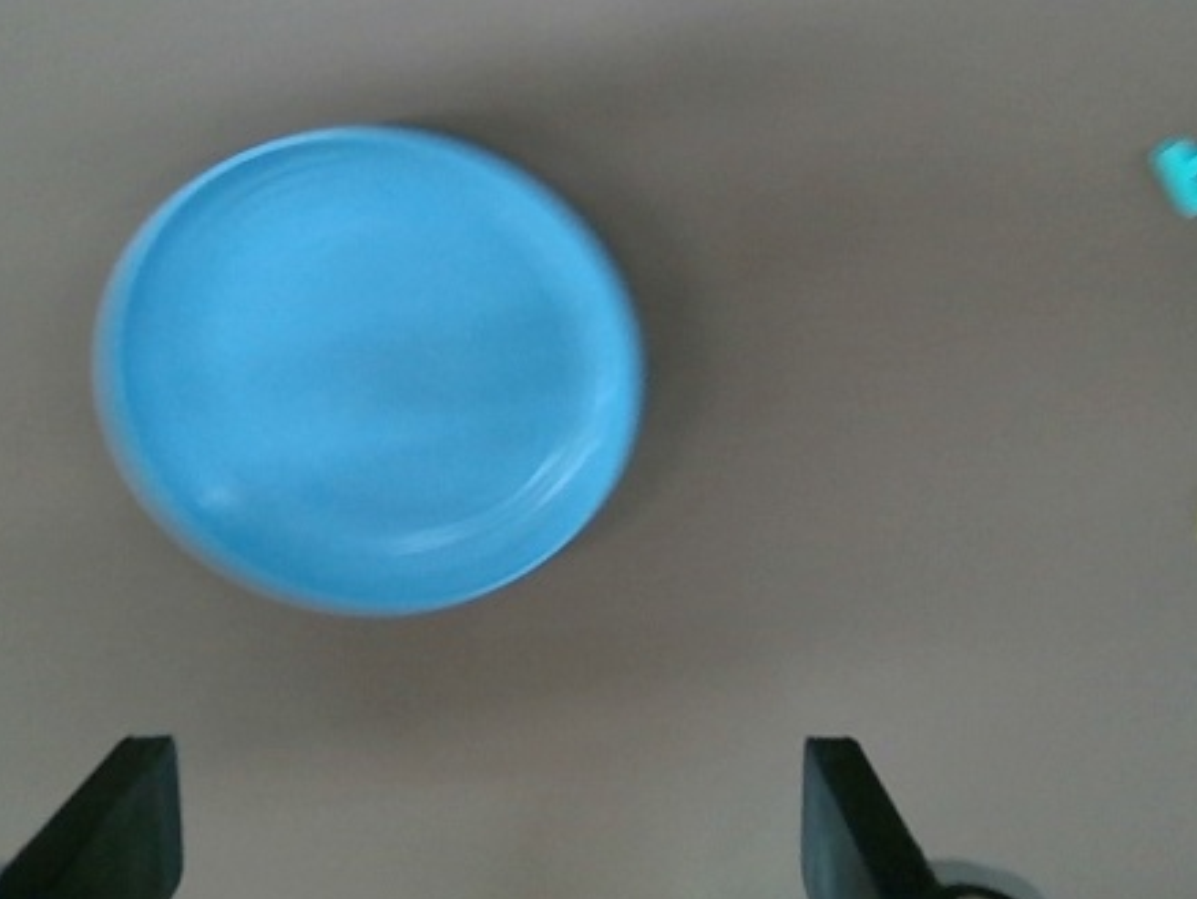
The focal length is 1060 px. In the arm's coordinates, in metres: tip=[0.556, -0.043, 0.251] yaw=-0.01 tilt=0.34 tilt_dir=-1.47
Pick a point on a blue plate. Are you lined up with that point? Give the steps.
Blue plate: pixel (373, 348)
Where the gripper would land: (502, 243)
Gap right in the image ~ -0.052 m
Gap up in the image ~ -0.041 m
Image right, in the arm's axes = (cos(yaw), sin(yaw)) = (cos(-0.01), sin(-0.01)) = (1.000, -0.010)
Image up, in the arm's axes = (-sin(yaw), cos(yaw)) = (0.010, 1.000)
Move = gap right * image right + gap up * image up = -0.052 * (1.000, -0.010) + (-0.041) * (0.010, 1.000) = (-0.052, -0.040) m
Goal = tip + move = (0.556, -0.043) + (-0.052, -0.040) = (0.504, -0.083) m
Length of the move = sqrt((-0.052)**2 + (-0.040)**2) = 0.066 m
Lined up (within 0.02 m)? 0.066 >= 0.02, so no
